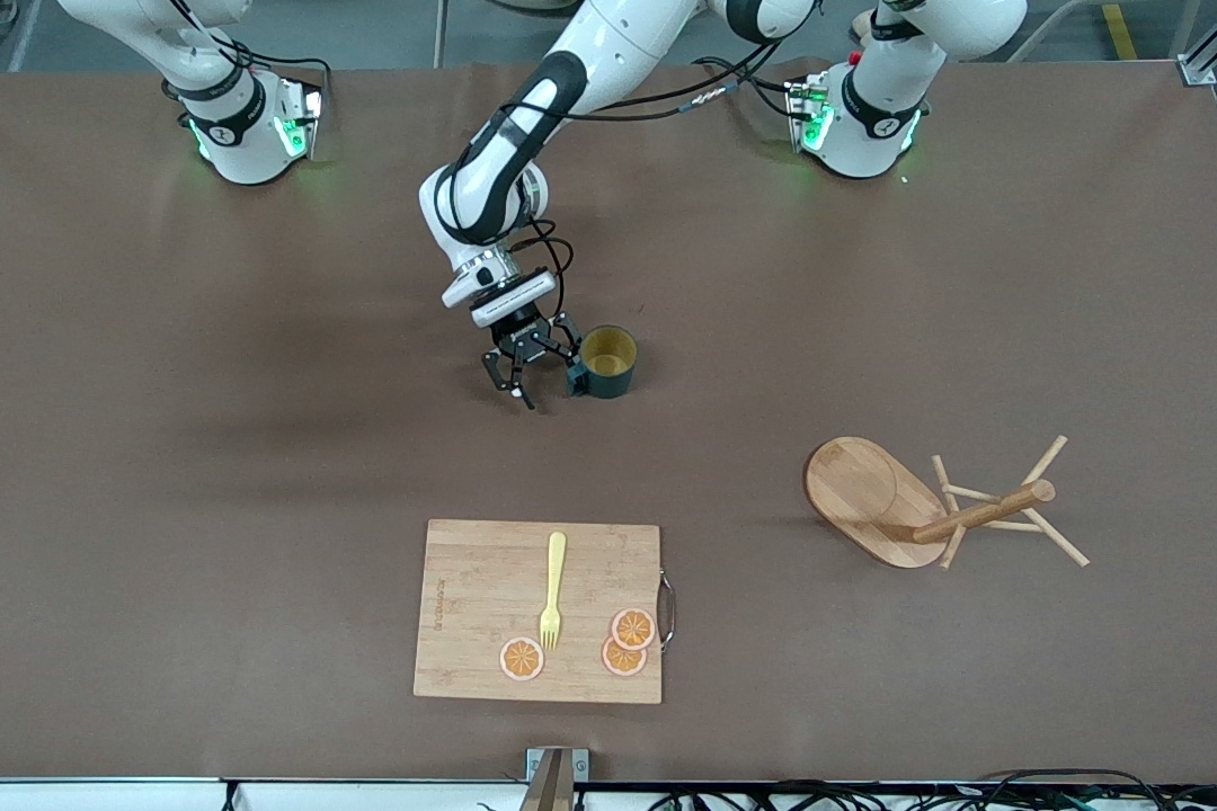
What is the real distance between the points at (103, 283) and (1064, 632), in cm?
153.8
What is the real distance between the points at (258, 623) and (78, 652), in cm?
24.9
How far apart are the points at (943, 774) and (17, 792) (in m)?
1.20
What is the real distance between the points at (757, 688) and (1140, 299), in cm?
89.0
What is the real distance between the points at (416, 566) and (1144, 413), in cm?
110.8
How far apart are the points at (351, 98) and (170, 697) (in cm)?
103.0
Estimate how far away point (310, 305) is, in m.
1.21
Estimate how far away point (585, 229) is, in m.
1.24
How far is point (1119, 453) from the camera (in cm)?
110.2
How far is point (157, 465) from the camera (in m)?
1.12
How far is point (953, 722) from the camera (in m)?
0.97
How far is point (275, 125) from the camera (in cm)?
125.7
